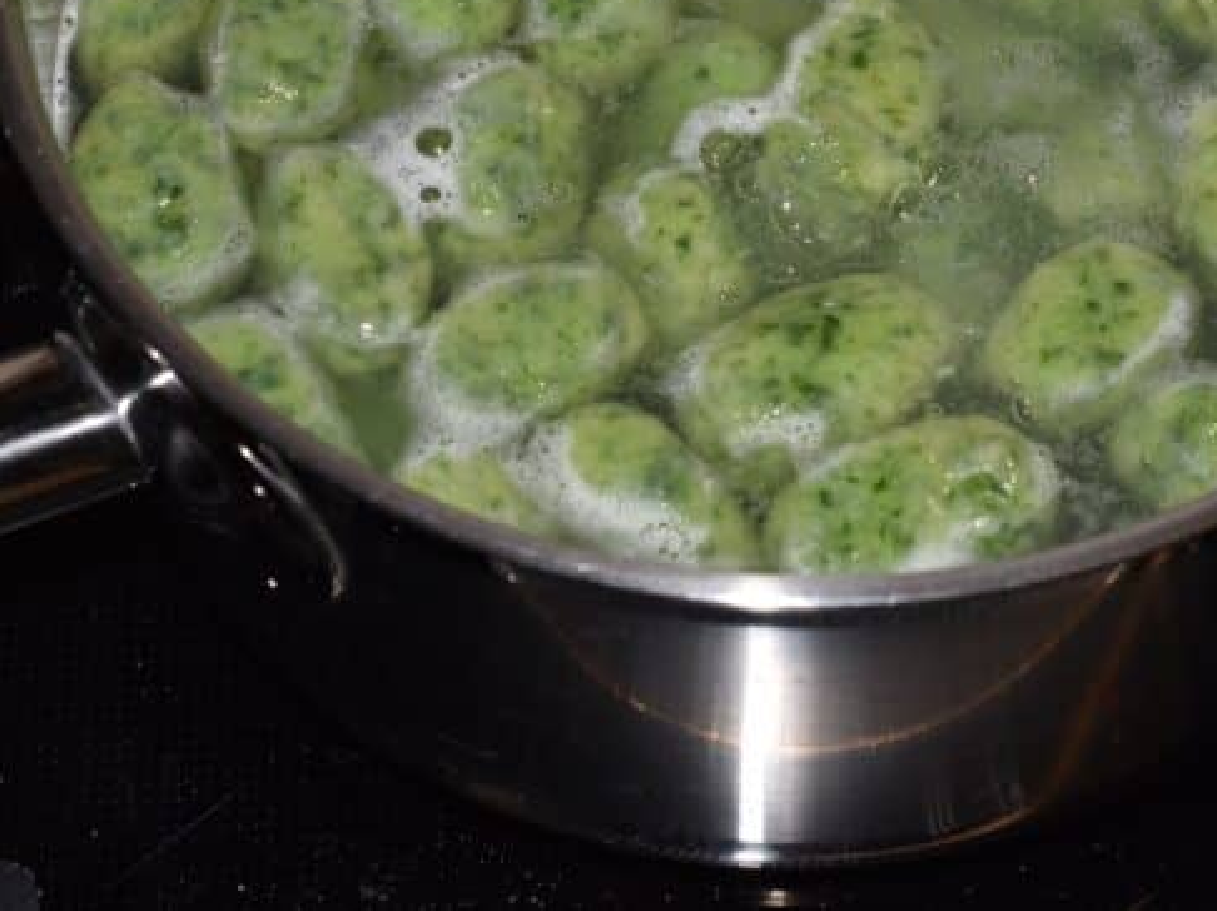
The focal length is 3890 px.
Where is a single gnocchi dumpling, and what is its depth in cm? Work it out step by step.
Pixel: (810, 374)
Endpoints: (679, 424), (950, 319)
Apparent size = √((950 - 679)² + (424 - 319)²) = 291 px
Real size ≈ 4.1 cm
Depth = focal length × real size / apparent size = 3890 × 4.1 / 291 = 54.8 cm
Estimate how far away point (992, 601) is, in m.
0.462
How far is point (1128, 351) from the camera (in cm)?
55.7
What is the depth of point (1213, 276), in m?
0.575
